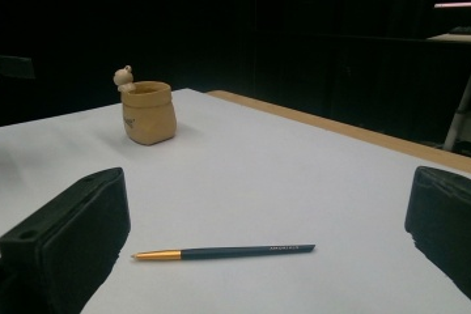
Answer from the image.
the tan cup grasp width: 0.073 m
